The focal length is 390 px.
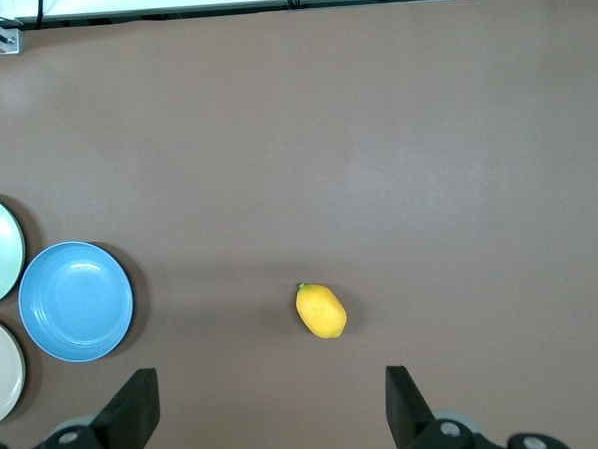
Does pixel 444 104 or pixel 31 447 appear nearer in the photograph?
pixel 444 104

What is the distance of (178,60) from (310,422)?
0.616 meters

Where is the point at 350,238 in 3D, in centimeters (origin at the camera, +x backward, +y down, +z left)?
(-59.7, 2.2, -7.9)

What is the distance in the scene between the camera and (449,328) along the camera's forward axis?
0.583m

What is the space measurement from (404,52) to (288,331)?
1.523 feet

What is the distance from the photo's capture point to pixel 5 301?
658mm

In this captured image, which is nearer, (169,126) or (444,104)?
(444,104)

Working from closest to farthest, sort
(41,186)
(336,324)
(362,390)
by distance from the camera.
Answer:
(336,324), (362,390), (41,186)

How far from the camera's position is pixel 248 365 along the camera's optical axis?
616 millimetres

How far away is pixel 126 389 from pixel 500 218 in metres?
0.575

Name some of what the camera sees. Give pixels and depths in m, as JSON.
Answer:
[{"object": "blue plate", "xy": [76, 301], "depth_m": 0.638}, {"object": "lemon", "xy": [321, 311], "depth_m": 0.545}]

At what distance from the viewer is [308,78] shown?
60.1 centimetres

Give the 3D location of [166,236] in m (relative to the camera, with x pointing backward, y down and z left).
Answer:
(-0.628, 0.020, 0.215)

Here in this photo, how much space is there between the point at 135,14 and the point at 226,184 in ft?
1.005

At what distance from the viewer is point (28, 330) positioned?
0.625m

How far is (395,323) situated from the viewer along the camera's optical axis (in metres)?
0.591

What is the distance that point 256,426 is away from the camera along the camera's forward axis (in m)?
0.616

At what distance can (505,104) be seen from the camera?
22.48 inches
